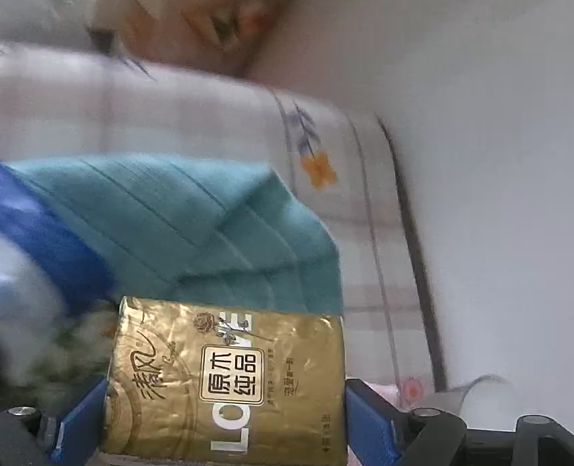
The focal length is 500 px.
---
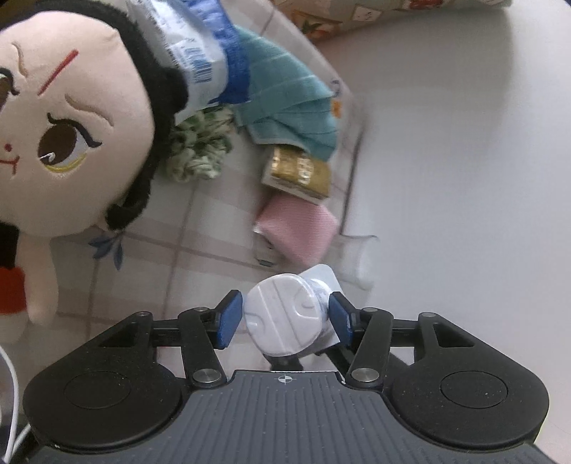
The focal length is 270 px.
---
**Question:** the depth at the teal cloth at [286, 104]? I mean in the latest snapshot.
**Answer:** The range from the camera to the teal cloth at [286, 104] is 24.7cm.

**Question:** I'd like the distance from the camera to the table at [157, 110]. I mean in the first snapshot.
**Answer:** Along the camera's viewing axis, the table at [157, 110] is 34.9cm out.

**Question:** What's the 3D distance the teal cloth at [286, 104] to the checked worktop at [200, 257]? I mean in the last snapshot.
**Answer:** The direct distance between the teal cloth at [286, 104] and the checked worktop at [200, 257] works out to 17.3cm.

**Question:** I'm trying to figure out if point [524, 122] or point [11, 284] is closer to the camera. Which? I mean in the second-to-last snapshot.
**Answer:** Of the two, point [524, 122] and point [11, 284], the one nearest the camera is point [11, 284].

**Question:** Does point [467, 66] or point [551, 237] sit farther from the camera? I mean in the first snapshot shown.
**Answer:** For point [467, 66] versus point [551, 237], the deeper object is point [467, 66].

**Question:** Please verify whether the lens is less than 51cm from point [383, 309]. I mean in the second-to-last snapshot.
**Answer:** yes

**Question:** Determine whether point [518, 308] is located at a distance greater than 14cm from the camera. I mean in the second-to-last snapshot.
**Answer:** yes

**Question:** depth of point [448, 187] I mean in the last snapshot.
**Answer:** In camera coordinates, point [448, 187] has a depth of 33.6cm.

